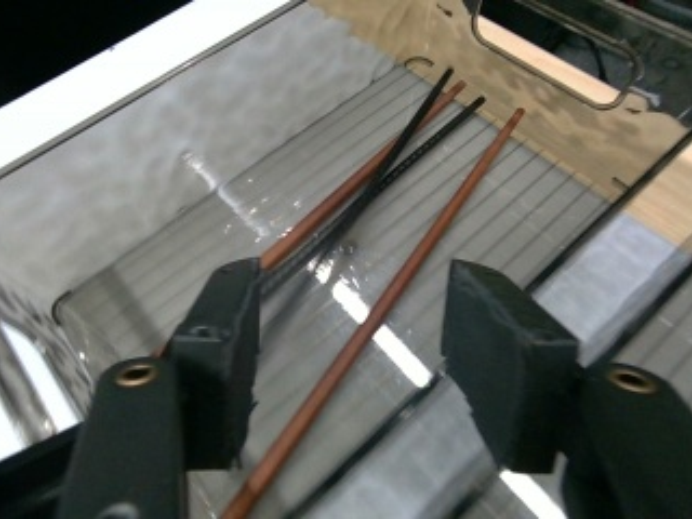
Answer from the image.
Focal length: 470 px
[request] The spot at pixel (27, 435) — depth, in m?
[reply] 0.114
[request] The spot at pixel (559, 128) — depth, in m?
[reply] 0.253
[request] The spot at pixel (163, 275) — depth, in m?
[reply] 0.223
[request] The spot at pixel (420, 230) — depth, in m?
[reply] 0.234
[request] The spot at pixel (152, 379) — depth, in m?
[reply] 0.064
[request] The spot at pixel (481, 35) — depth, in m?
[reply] 0.257
